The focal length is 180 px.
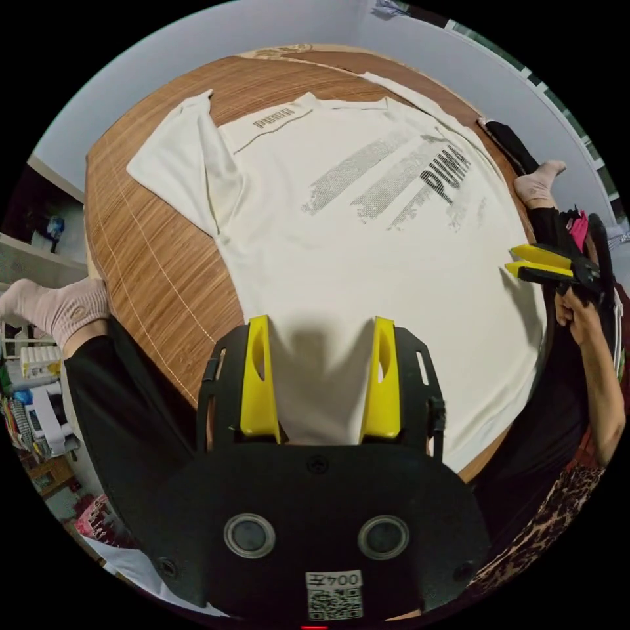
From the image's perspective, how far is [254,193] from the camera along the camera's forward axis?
0.666ft

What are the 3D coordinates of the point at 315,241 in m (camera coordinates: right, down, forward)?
(-0.003, -0.098, 0.212)

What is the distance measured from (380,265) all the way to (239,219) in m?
0.19

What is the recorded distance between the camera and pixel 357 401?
0.693ft

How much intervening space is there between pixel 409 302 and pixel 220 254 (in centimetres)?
24.4

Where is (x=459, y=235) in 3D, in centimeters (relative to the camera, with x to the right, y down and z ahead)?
(23.5, -14.4, 23.5)

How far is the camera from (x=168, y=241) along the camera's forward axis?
190mm

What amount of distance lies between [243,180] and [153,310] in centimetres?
21.8

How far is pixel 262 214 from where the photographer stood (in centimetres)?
20.4

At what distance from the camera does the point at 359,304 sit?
0.706 ft

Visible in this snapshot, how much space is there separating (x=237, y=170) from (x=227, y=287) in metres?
0.18

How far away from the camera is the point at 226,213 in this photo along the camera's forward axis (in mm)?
196

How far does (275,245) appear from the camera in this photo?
0.21 metres

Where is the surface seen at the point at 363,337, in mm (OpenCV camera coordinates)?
(54, 18, 214)

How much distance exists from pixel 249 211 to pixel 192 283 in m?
0.12

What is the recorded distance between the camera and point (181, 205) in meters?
0.19

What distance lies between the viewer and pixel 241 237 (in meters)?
0.20

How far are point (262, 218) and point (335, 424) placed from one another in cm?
27.2
